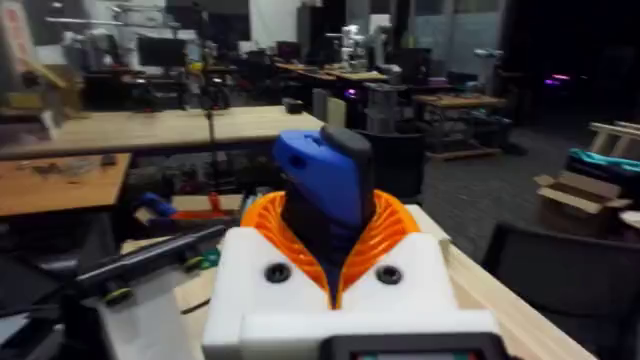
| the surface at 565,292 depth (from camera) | 41.6 in. |
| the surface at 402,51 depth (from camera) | 185.0 in. |
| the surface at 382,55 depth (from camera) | 188.3 in. |
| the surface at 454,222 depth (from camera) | 111.8 in. |
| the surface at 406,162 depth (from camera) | 79.5 in. |
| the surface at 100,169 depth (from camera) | 64.9 in. |
